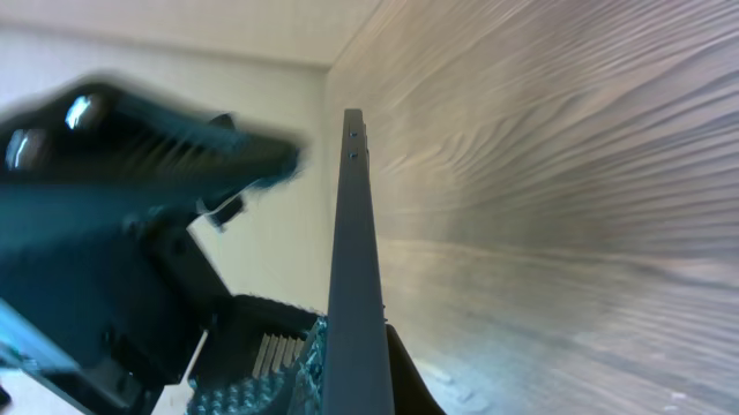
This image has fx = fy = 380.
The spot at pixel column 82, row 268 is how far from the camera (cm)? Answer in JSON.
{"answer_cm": 12}

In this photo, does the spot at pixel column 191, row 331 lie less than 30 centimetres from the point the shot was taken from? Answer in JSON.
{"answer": true}

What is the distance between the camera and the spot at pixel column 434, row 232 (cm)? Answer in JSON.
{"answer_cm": 47}

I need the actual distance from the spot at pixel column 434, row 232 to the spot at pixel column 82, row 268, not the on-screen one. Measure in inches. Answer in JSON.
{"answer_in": 16}

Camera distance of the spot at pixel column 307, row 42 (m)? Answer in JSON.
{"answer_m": 0.72}

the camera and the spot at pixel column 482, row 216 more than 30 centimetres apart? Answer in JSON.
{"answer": true}

